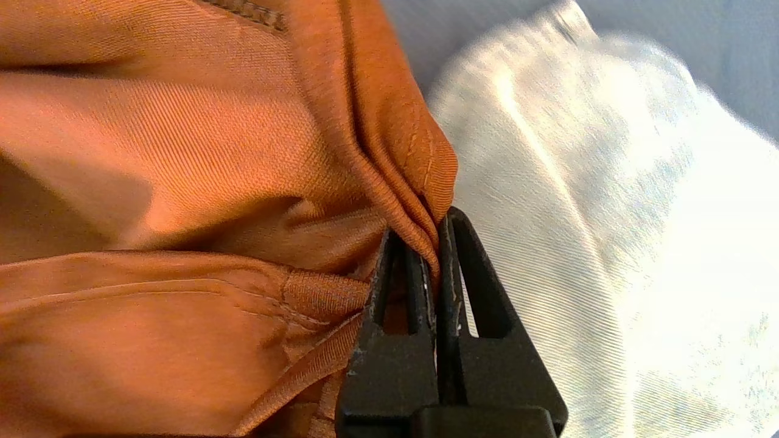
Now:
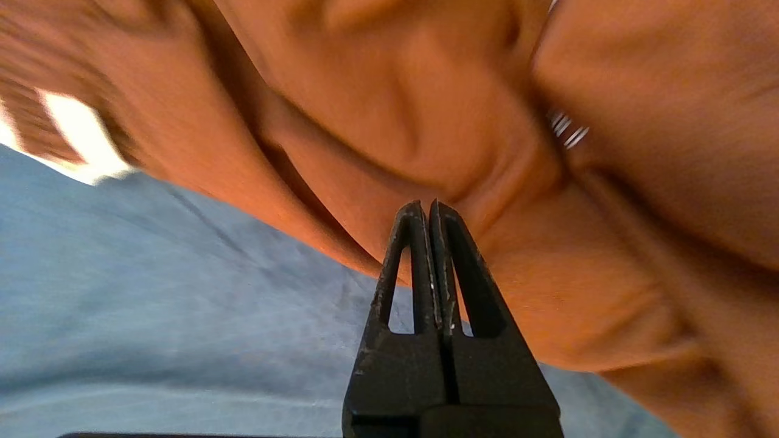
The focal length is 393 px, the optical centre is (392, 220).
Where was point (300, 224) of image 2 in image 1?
out of view
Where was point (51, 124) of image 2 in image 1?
out of view
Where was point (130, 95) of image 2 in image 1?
out of view
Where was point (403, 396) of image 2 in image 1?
on the gripper
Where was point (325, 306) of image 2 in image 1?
out of view
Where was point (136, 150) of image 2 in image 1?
out of view
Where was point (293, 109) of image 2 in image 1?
out of view
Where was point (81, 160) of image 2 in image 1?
out of view
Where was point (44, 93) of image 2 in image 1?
out of view
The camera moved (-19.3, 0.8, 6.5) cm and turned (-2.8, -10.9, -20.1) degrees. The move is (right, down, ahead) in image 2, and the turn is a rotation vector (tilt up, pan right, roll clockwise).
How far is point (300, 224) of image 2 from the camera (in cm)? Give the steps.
Match in image 1: out of view, so can't triangulate
Estimated depth ≈ 15.3 cm
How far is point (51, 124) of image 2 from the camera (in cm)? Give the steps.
Match in image 1: out of view, so can't triangulate
Estimated depth ≈ 14.3 cm
